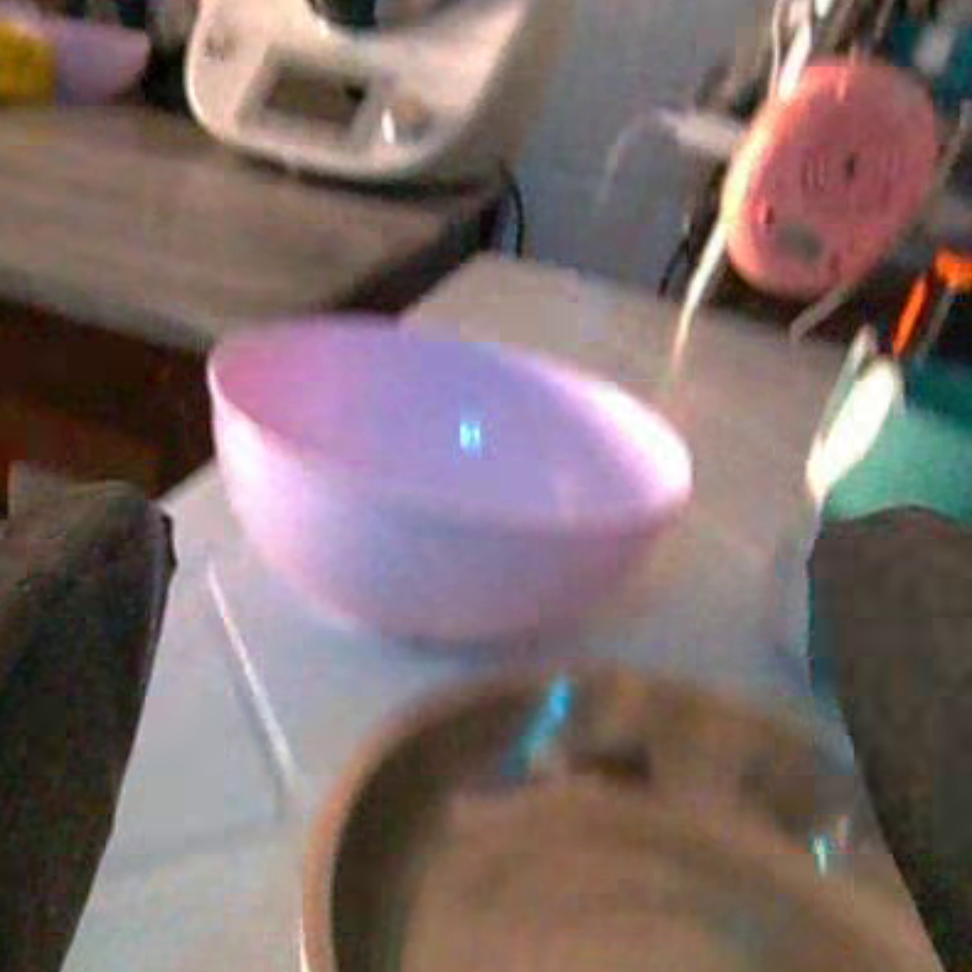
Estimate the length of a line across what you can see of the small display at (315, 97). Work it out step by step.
True size ~ 8.5 cm
Opposite edges: (270, 86), (361, 109)
Size in pixels = sqrt((361 - 270)**2 + (109 - 86)**2) = 94 px
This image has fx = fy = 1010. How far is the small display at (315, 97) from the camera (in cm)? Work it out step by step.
Depth = focal length * true size / size in pixels = 1010 * 8.5 / 94 = 91.3 cm
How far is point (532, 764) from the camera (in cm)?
23.4
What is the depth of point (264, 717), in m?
0.253
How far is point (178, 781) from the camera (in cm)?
22.8
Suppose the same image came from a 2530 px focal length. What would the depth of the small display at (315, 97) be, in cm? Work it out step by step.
Depth = focal length * true size / size in pixels = 2530 * 8.5 / 94 = 228.8 cm
